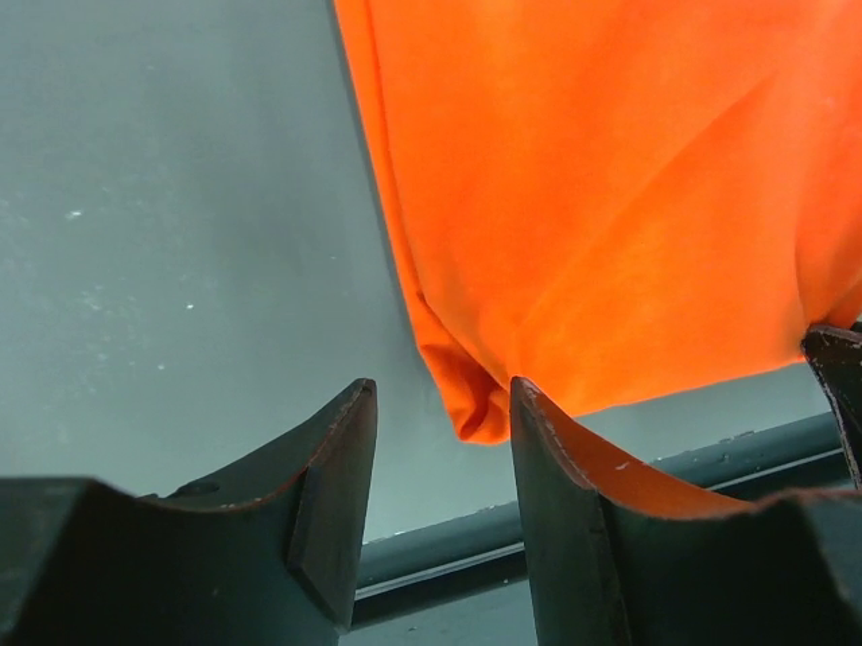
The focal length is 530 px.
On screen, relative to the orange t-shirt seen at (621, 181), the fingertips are lower.
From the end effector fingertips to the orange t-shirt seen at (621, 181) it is 77 millimetres.
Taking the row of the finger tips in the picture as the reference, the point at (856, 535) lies below it.
